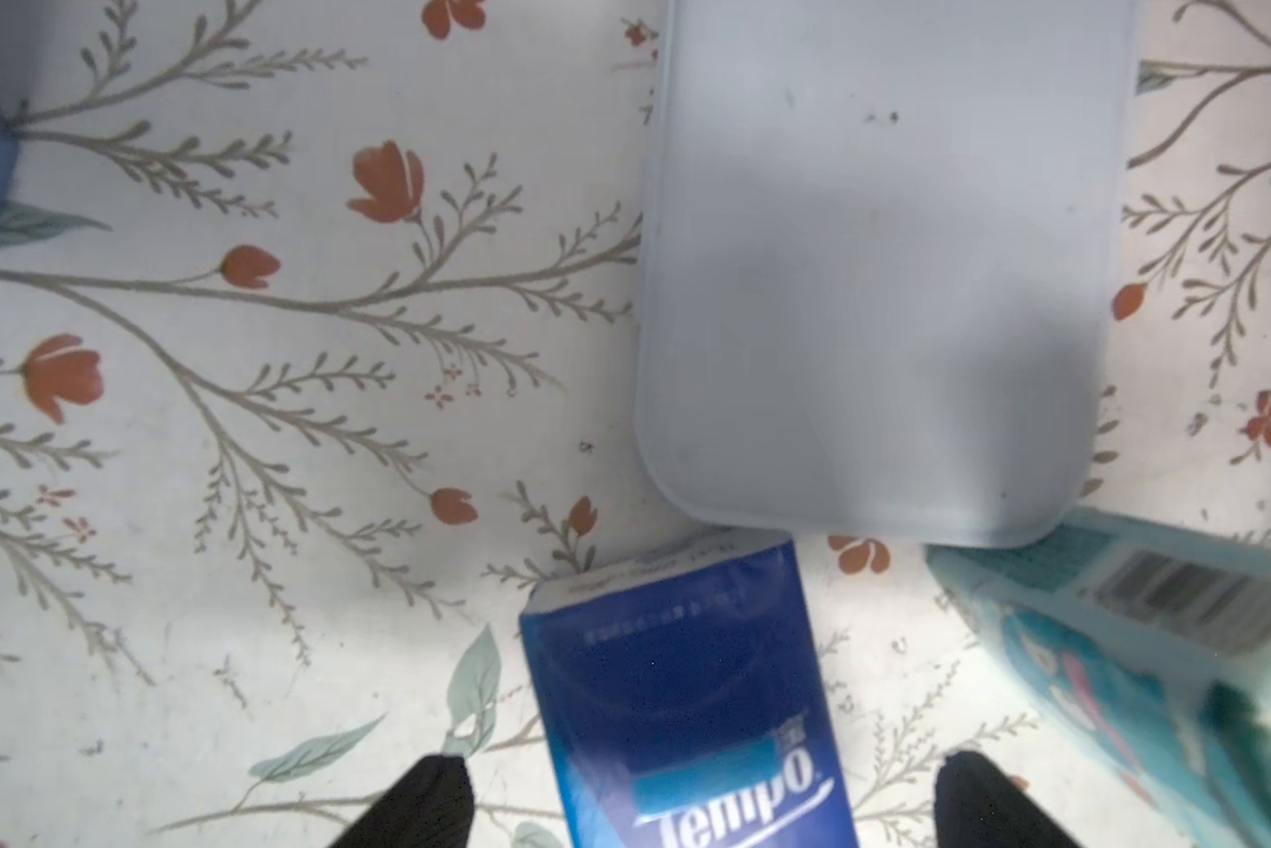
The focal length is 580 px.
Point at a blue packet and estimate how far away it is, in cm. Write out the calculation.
Position in the image: (668, 642)
Edge pixels: (560, 792), (831, 731)
Apparent span = √((831 - 560)² + (792 - 731)²) = 278 px
True span ≈ 5.0 cm
Depth = focal length · true span / apparent span = 580 · 5.0 / 278 = 10.4 cm
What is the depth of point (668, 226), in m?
0.10
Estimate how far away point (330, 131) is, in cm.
12.1
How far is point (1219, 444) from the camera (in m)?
0.14
